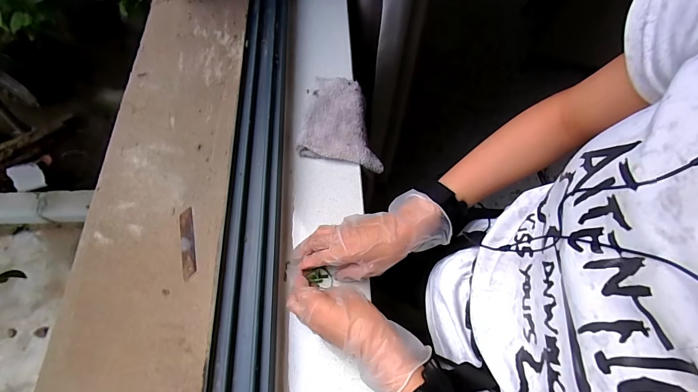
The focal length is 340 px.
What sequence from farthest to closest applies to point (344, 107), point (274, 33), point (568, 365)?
1. point (274, 33)
2. point (344, 107)
3. point (568, 365)

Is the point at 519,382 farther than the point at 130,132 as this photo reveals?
No

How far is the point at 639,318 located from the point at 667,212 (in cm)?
5.4

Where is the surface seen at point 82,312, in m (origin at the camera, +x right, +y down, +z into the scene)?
(-0.348, 0.152, 0.439)

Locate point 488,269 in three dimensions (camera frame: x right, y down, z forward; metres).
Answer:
(0.137, 0.073, 0.331)

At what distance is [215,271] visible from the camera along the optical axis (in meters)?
0.453

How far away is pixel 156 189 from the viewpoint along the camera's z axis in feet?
1.692

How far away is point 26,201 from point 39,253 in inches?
12.23

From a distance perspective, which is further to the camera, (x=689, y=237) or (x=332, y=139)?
(x=332, y=139)

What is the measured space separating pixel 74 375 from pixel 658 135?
60.0cm

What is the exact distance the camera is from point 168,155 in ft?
1.754

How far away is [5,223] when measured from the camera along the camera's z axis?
1919 mm

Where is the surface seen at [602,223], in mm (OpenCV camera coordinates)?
(147, 16, 195)

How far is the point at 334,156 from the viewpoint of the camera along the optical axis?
50.6cm

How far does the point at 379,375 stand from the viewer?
1.023ft

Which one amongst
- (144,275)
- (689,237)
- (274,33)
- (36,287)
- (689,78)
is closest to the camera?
(689,237)

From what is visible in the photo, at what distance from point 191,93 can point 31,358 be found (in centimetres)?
209.2

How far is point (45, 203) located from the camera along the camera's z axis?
1.824m

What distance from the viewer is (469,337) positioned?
13.52 inches

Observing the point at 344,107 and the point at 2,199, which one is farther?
the point at 2,199

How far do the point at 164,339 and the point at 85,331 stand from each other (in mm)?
106

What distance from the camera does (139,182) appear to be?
1.710 ft

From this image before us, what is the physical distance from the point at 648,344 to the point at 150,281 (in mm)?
506
